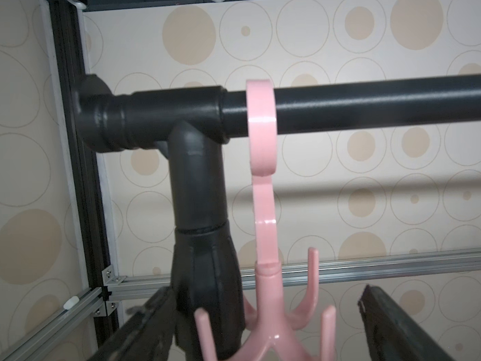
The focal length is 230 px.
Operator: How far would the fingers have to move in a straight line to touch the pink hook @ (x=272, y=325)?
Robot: My estimate: 1.3 centimeters.
